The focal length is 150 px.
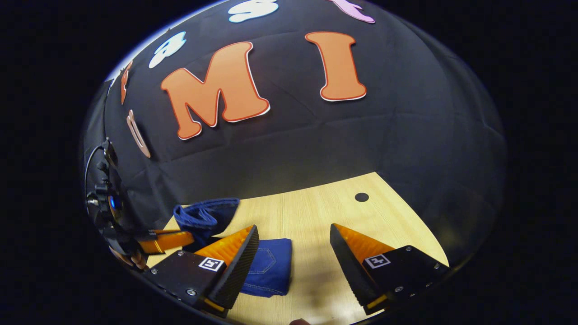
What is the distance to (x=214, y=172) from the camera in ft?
1.835

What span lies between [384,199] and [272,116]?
47.0 cm

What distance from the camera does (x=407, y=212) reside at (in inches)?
13.26

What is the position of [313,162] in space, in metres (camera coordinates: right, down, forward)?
(0.098, -0.059, 0.520)

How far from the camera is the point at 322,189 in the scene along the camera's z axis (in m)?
0.571

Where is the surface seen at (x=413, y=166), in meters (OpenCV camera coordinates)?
(0.599, -0.053, 0.504)

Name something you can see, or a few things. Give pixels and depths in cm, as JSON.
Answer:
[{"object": "light wooden table", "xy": [343, 212], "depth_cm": 43.7}, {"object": "folded jeans", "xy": [271, 266], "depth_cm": 31.3}]

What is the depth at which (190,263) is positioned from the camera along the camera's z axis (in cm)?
6.1

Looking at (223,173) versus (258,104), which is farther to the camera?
(223,173)

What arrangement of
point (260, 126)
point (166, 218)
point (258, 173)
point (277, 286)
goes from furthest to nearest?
point (166, 218) > point (258, 173) > point (260, 126) > point (277, 286)

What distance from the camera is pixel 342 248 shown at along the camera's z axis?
0.103 m

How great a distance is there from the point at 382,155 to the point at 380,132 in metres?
0.116

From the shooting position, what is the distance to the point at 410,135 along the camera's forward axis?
1.341 feet

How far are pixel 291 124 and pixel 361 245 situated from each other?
1.355 ft

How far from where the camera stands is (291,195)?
23.53 inches

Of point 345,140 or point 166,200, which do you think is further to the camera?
point 166,200

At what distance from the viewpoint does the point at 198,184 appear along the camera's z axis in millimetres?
616

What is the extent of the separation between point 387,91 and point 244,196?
734mm
